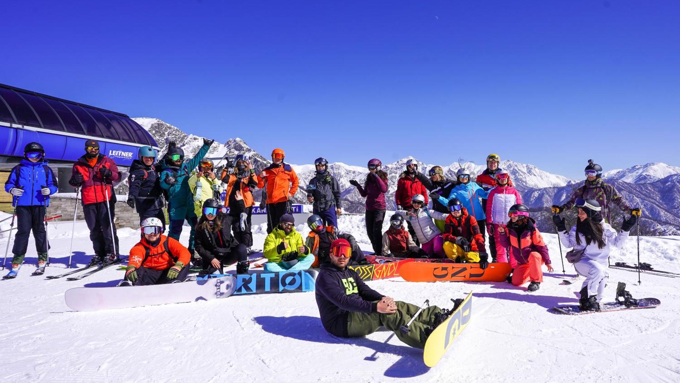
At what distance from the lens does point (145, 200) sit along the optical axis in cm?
691

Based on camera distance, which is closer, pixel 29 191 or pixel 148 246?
pixel 148 246

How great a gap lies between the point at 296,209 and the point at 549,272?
10772 millimetres

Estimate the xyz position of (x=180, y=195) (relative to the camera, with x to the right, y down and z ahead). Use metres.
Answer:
(-3.14, 0.08, 7.11)

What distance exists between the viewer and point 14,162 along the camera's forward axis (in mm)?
13938

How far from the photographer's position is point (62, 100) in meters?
17.1

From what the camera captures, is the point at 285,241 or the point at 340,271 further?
the point at 285,241

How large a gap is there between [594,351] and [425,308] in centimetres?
158

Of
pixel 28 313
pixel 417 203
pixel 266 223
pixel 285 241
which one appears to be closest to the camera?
pixel 28 313

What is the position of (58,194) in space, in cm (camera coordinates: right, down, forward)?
(-1177, 14, 1511)

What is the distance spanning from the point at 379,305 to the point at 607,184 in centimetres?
611

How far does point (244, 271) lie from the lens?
240 inches

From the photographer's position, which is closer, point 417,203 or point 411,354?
point 411,354

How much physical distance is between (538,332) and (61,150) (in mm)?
18617

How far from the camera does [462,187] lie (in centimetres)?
746

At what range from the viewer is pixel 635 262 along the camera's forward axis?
26.9ft

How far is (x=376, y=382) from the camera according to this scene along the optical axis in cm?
288

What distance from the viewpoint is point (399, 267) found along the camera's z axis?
6512 mm

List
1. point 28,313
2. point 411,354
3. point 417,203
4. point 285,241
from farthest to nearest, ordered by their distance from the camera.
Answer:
1. point 417,203
2. point 285,241
3. point 28,313
4. point 411,354

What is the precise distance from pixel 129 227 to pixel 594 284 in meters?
16.0

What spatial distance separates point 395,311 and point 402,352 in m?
0.40

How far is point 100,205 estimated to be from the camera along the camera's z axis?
723 centimetres

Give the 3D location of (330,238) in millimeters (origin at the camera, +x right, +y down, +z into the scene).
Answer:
(-182, 908, 7031)
